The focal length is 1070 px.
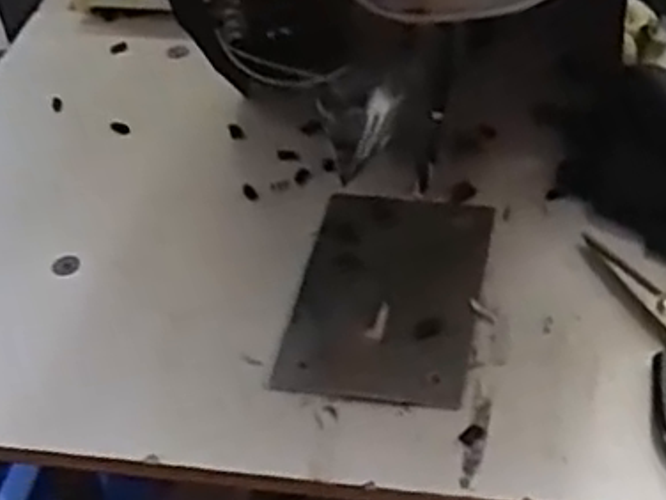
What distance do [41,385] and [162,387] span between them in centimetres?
6.0

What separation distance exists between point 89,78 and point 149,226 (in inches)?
5.90

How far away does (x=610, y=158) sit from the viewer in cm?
57.0

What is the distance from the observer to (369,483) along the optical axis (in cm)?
47.1

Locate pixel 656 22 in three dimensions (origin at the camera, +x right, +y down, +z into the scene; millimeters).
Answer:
(185, -130, 598)

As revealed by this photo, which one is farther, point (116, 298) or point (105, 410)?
point (116, 298)

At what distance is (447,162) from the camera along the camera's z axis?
0.633m

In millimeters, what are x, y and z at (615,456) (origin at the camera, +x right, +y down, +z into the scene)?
(125, 91, 464)

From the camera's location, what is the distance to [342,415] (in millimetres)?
501

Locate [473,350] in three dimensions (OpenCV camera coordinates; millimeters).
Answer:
(69, 49, 517)

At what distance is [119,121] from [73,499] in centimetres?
27.7

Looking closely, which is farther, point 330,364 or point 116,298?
point 116,298

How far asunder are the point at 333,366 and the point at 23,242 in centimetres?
20.2

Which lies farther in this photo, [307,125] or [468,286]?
[307,125]

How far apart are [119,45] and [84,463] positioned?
0.338 meters

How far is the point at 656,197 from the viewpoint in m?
0.555

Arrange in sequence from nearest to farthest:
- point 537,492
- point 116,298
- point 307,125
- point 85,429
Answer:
1. point 537,492
2. point 85,429
3. point 116,298
4. point 307,125

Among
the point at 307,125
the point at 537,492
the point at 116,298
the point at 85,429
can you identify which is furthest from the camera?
the point at 307,125

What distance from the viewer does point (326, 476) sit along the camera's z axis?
0.475 meters

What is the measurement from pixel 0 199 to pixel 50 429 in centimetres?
18.5

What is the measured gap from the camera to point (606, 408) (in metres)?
0.482

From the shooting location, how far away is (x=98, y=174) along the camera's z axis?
64.9cm

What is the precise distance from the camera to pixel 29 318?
0.575 meters
